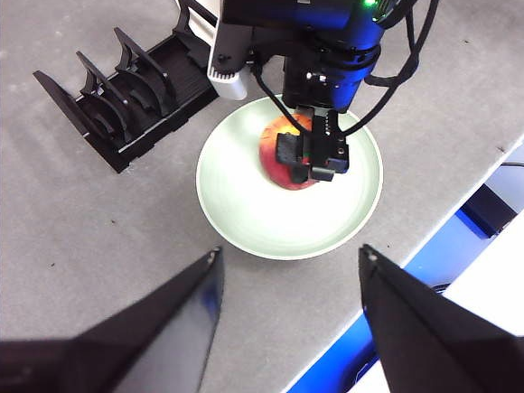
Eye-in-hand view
Input: How far apart are the fingertips and the plate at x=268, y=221?
Options: 0.099 metres | 0.177 metres | 0.318 metres | 0.055 metres
Output: 0.318 metres
